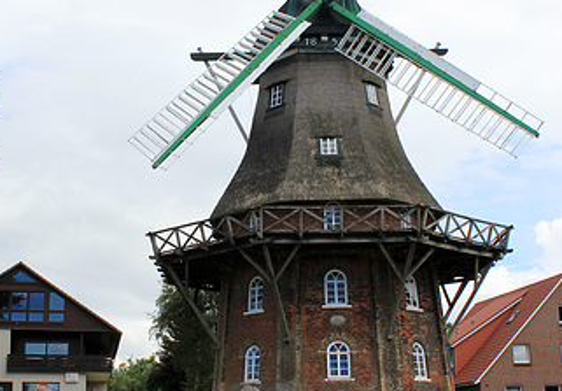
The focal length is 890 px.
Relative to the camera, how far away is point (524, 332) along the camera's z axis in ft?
140

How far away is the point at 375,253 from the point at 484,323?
1958 cm

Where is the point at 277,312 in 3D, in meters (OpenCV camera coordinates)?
(-0.13, 3.77, 28.77)

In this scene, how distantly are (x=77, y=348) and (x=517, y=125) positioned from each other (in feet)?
81.1

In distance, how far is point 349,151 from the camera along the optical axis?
30.1 metres

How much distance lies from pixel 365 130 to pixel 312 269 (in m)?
5.32

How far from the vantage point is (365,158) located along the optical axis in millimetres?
29989

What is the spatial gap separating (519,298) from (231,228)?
2178 centimetres

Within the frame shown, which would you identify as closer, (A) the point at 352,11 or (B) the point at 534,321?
(A) the point at 352,11

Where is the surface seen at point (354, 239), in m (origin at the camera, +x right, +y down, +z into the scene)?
(2.23, 1.33, 27.48)

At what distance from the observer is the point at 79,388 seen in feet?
140

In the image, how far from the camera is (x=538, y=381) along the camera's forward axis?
42346 millimetres

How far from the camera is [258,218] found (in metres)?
28.7

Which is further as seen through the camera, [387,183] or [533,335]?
[533,335]

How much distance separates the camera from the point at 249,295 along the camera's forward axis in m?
30.3

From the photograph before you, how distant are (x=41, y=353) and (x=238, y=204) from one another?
18.8m

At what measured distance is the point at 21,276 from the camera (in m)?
43.0

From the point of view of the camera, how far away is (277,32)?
31716 mm

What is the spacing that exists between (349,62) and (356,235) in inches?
292

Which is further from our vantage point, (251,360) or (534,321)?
(534,321)

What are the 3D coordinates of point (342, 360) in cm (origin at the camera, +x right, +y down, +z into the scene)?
(190, 516, 2827)
